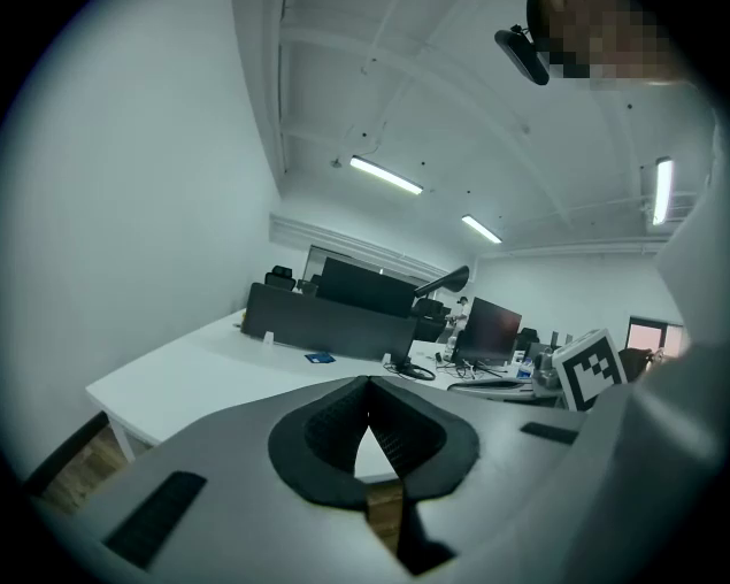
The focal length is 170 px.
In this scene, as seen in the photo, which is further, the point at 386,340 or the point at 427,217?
the point at 427,217

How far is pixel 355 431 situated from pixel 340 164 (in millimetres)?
3238

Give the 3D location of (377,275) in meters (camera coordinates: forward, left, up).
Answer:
(1.004, -0.074, 0.097)

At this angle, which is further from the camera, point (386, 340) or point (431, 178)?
point (431, 178)

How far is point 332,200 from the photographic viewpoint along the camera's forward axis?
3.508 meters

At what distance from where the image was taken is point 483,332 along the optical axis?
35.90 inches

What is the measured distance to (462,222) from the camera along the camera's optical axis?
146.45 inches

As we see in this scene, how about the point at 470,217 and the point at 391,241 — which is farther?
the point at 391,241

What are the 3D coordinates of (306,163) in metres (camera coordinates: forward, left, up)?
(3.079, 1.240, 2.704)

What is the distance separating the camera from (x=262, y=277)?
3447mm

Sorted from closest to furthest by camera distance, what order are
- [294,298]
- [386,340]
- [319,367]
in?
1. [319,367]
2. [294,298]
3. [386,340]

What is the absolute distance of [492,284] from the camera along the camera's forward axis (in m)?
3.807

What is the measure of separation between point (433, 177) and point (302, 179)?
2724 mm

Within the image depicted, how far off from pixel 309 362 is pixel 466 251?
16.450ft

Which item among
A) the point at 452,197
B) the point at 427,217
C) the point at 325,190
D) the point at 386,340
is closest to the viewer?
the point at 386,340

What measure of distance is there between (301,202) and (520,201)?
4.399 metres

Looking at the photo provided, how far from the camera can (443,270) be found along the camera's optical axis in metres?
4.017

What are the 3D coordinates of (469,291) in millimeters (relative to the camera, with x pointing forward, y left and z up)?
(4398, -2909, 17)

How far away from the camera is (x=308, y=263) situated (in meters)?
3.807

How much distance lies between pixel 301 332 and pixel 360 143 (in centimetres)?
308.9

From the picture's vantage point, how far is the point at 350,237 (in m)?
3.419

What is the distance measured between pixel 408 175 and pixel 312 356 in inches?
135.96

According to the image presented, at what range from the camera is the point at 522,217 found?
2.749m
